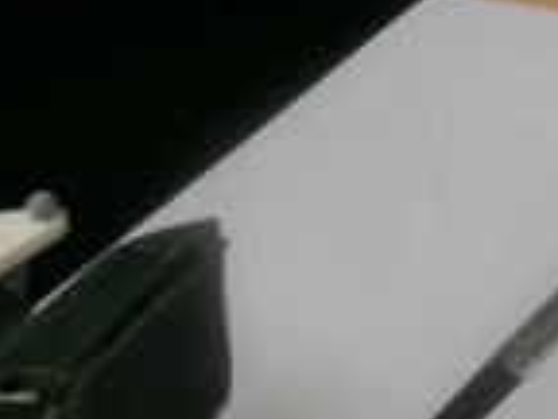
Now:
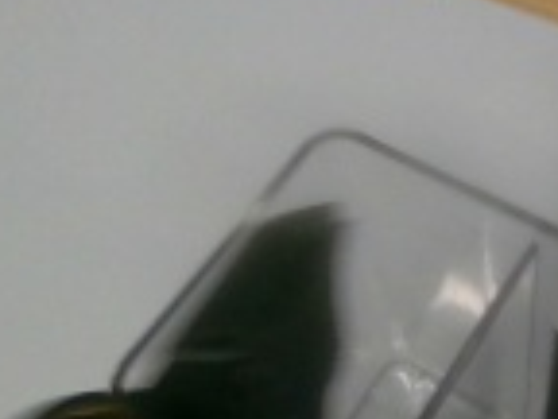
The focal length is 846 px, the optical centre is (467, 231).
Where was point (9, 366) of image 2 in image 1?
out of view
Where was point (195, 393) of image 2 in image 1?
on the gripper
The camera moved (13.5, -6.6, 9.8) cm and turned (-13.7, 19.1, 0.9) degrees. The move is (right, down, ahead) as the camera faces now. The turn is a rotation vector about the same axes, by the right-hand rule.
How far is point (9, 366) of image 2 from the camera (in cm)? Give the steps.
In image 1: out of view, so can't triangulate
Depth by eye: about 23.9 cm
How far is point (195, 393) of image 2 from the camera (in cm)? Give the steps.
In image 1: it moves with the camera, so can't triangulate
Depth by eye: about 6.9 cm
